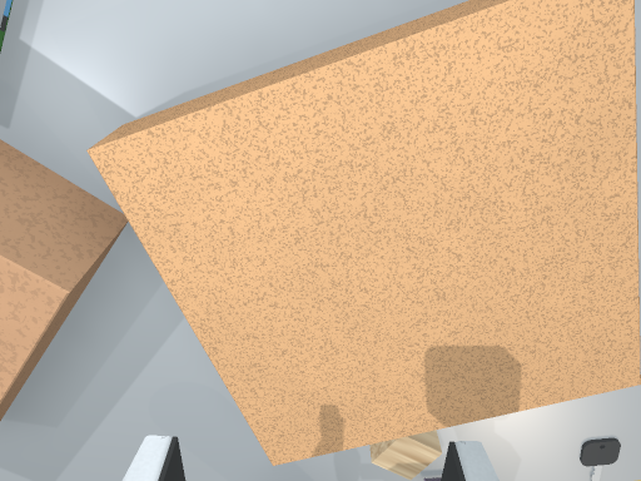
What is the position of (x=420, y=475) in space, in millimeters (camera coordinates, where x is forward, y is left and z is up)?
(363, -77, -181)

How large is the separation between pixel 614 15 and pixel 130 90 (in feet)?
0.673

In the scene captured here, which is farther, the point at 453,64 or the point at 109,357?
the point at 109,357

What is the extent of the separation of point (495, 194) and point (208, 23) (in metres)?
0.148

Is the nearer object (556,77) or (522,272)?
(556,77)

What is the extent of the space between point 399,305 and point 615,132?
0.118 metres

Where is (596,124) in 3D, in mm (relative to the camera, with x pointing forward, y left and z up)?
(191, -111, 47)

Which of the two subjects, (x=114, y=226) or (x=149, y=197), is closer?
(x=149, y=197)

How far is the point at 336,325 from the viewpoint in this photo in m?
0.240

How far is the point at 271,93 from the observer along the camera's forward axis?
18.5 cm

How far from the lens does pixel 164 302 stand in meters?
0.285

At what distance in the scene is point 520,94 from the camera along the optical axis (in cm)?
18.5

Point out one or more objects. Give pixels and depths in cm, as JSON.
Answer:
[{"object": "key", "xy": [599, 455], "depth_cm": 34.7}, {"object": "box", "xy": [405, 223], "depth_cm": 21.2}, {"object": "cube", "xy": [407, 454], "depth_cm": 30.2}]

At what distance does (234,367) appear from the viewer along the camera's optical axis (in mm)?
253

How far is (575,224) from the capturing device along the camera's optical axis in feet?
0.696

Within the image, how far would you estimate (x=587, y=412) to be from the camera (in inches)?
12.99

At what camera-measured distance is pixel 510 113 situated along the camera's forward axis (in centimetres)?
18.8

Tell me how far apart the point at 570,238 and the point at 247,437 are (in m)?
0.255
